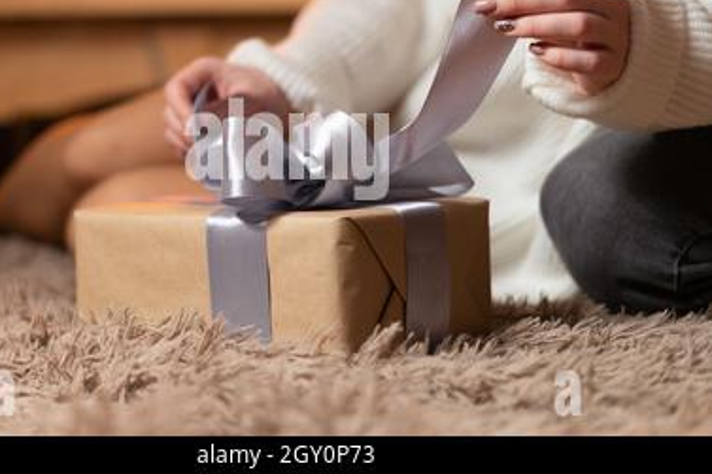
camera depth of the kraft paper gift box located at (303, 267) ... 1105 mm
